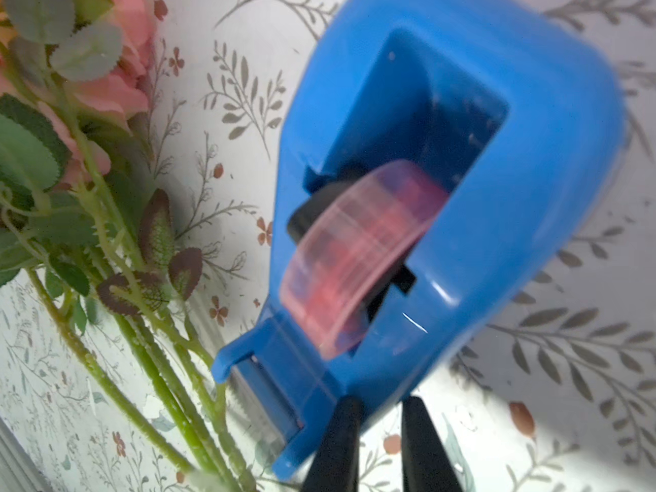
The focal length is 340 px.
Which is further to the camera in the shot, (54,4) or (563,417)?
(54,4)

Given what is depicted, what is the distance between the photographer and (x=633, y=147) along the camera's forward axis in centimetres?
6.8

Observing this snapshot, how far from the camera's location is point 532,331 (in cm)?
8.9

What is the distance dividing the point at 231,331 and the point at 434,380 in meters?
0.10

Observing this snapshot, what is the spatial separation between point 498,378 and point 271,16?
14.4 cm

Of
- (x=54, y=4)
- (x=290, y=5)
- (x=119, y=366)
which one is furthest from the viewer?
(x=119, y=366)

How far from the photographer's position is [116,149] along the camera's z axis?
0.21m

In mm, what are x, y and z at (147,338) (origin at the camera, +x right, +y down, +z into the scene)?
(-85, 41, 184)

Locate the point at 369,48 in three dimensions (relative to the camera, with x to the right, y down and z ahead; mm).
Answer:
(8, -33, 58)

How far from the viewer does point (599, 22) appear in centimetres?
6.8

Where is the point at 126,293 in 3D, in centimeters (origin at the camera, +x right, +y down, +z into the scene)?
(-8.6, 1.9, 16.5)

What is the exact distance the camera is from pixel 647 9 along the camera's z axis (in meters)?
0.06

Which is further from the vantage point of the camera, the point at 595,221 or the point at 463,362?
the point at 463,362

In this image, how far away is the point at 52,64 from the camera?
15.8 cm

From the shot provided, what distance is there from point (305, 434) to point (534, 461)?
2.62 inches

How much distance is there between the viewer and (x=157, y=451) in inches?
9.89

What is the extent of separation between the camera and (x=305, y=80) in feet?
0.22

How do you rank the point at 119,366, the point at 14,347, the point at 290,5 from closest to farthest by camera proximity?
the point at 290,5 < the point at 119,366 < the point at 14,347

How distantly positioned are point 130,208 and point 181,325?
0.206 feet

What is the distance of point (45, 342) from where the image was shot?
366mm

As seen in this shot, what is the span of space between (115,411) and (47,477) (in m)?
0.22

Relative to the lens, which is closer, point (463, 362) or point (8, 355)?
point (463, 362)

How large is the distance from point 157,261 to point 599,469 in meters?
0.18
